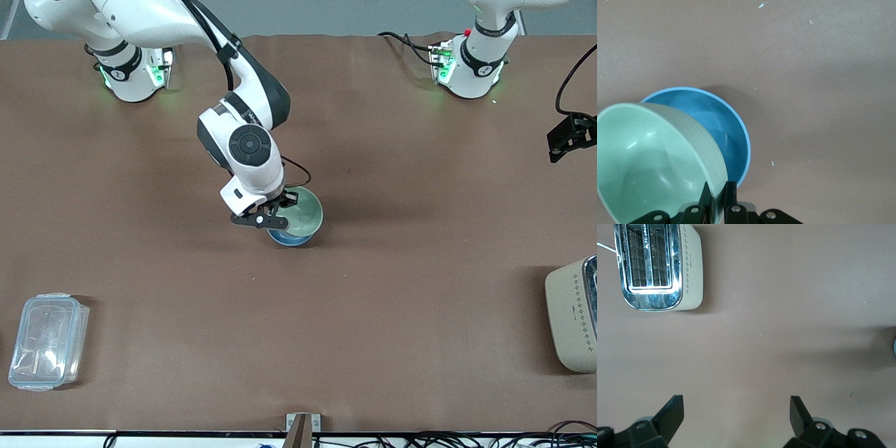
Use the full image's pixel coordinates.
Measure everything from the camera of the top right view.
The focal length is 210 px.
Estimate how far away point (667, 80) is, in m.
0.25
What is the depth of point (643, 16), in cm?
23.1
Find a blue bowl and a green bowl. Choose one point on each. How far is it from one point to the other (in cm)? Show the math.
Blue bowl: pixel (722, 133), depth ≈ 25.0 cm
Green bowl: pixel (652, 159), depth ≈ 19.1 cm
Offset across the image ≈ 6.4 cm
Depth offset = 25.0 − 19.1 = 5.9 cm
Total distance = √(offset across the image² + depth offset²) = √(6.4² + 5.9²) = 8.7 cm
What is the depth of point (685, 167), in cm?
19.0
